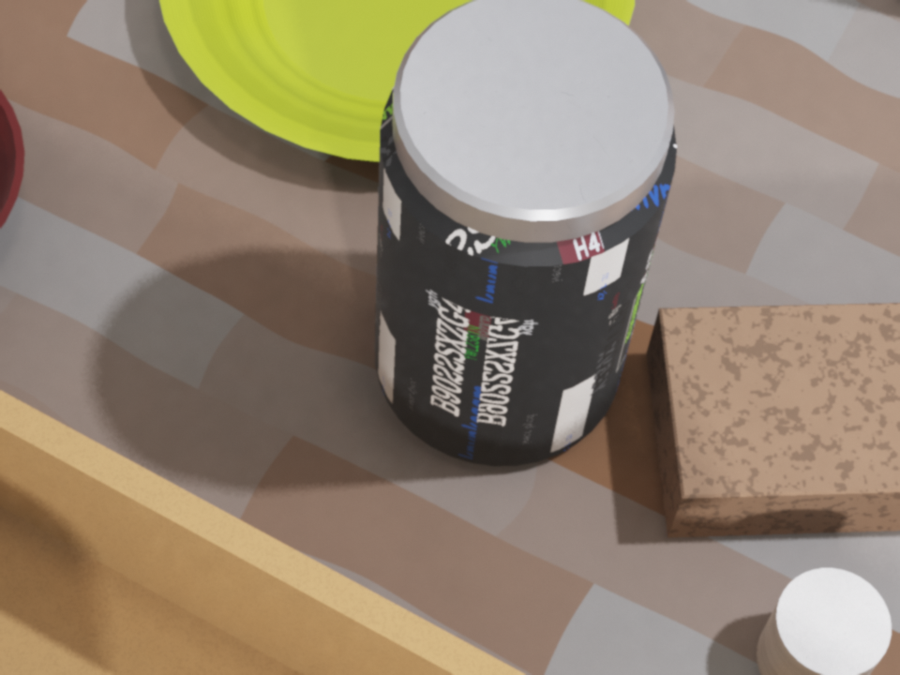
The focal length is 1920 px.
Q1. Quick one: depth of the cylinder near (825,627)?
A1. Along the camera's viewing axis, the cylinder near (825,627) is 586 millimeters out.

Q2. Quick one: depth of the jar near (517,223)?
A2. Along the camera's viewing axis, the jar near (517,223) is 515 millimeters out.

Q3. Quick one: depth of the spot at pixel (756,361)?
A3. Along the camera's viewing axis, the spot at pixel (756,361) is 631 millimeters out.

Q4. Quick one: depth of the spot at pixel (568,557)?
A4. Along the camera's viewing axis, the spot at pixel (568,557) is 629 millimeters out.

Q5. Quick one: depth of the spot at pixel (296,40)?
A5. Along the camera's viewing axis, the spot at pixel (296,40) is 723 millimeters out.

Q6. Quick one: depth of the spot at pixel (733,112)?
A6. Along the camera's viewing axis, the spot at pixel (733,112) is 721 millimeters out.

